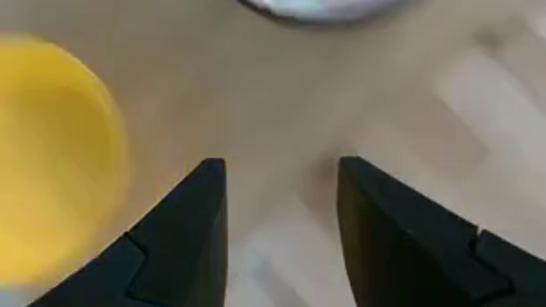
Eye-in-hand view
In this image, the depth of pixel [376, 239] is roughly ten centimetres.
As the crow flies, pixel [268, 117] to pixel [60, 252] is twelve centimetres.
Checking pixel [78, 167] against pixel [60, 252], the farther from the camera turns out to be pixel [78, 167].
The Euclidean distance from pixel [484, 151] to pixel [313, 133] measures nineteen centimetres.
